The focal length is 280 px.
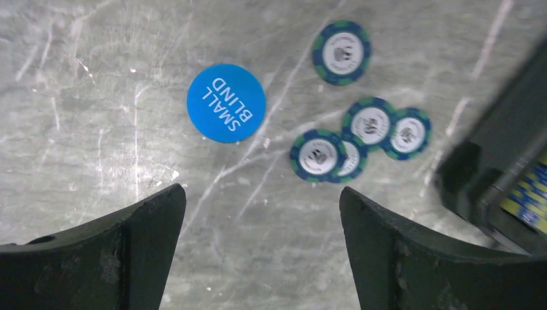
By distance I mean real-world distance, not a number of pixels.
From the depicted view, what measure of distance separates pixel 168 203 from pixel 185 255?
10.9cm

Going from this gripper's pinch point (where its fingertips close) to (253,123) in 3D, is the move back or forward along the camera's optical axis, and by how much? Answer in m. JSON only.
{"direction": "forward", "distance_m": 0.036}

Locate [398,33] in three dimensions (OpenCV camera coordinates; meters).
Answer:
(0.084, -0.083, 0.185)

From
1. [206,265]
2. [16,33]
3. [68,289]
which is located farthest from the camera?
[206,265]

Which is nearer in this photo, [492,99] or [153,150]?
[153,150]

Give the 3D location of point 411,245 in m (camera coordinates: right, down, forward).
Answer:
(0.036, 0.023, 0.072)

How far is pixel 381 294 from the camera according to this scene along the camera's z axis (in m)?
0.090

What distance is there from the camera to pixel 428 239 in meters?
0.077

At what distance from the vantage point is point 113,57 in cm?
16.6

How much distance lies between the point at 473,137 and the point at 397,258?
17.5cm

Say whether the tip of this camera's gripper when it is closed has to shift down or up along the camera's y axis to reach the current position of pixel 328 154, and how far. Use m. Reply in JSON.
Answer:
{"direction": "up", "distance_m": 0.019}

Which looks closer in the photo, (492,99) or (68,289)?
(68,289)

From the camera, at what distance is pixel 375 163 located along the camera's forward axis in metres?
0.213

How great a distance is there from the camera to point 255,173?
0.201 metres

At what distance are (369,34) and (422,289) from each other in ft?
0.540

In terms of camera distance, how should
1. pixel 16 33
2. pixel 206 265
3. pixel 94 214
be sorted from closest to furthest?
pixel 16 33, pixel 94 214, pixel 206 265

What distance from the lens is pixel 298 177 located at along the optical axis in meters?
0.207

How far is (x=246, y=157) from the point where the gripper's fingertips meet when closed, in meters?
0.052

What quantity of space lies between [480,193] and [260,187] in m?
0.146

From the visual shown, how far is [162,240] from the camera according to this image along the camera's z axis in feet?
0.387

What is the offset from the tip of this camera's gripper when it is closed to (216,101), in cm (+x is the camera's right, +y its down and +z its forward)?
(-3.0, -5.2, 2.8)

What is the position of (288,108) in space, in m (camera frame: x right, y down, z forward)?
(0.011, -0.033, 0.190)

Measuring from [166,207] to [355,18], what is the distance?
0.160 m

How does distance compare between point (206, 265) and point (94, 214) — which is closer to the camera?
point (94, 214)

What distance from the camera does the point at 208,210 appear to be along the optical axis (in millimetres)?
205

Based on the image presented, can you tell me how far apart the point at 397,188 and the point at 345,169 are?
53 mm

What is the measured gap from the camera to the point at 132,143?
7.20 inches
